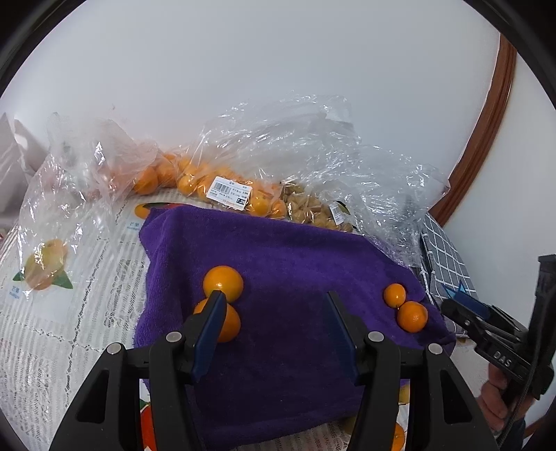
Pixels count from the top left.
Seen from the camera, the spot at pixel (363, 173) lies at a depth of 12.9 in.
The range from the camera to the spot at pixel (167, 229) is 6.9 in.
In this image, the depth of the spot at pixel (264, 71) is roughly 10.6 in.
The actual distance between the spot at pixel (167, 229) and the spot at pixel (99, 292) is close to 3.5 in.
